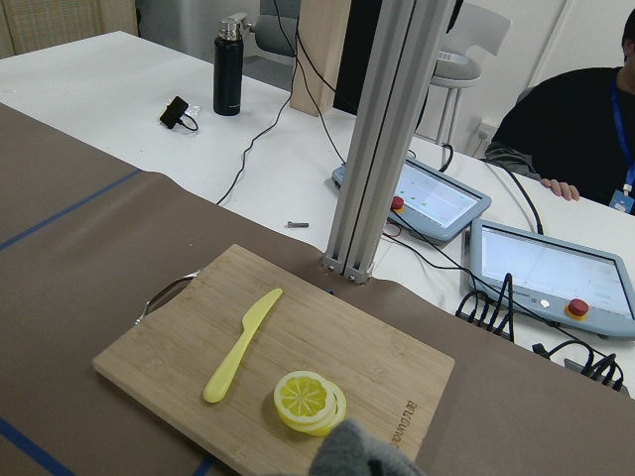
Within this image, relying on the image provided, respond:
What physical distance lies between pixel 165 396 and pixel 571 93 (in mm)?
1387

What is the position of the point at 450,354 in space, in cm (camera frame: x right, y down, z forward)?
(16.4, 14.6, 56.8)

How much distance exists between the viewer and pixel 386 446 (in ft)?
0.589

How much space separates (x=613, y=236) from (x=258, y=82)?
40.98 inches

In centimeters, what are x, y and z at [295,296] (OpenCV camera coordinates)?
(-3.0, 7.6, 58.8)

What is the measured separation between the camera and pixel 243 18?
1.144 m

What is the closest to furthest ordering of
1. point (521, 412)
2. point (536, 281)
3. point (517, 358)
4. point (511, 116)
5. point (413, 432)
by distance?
point (413, 432) < point (521, 412) < point (517, 358) < point (536, 281) < point (511, 116)

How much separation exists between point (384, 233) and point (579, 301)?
0.357 m

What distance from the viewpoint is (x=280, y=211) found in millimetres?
924

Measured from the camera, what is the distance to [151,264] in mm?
613

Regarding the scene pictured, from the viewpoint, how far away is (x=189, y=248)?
0.647m

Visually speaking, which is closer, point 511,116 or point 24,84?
point 24,84

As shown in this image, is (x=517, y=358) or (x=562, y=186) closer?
(x=517, y=358)

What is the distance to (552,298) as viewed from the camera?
0.788 m

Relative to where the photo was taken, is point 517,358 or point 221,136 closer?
point 517,358

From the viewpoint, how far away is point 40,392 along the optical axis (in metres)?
0.457

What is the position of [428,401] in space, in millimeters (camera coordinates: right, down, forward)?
(119, 179, 499)

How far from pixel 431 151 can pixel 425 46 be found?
2.619 feet

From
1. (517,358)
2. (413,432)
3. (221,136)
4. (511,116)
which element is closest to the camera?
(413,432)

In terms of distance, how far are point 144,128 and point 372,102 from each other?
0.780 metres

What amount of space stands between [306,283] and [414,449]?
0.797 feet

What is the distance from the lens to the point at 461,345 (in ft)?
1.911

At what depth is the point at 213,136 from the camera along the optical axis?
1.121 metres
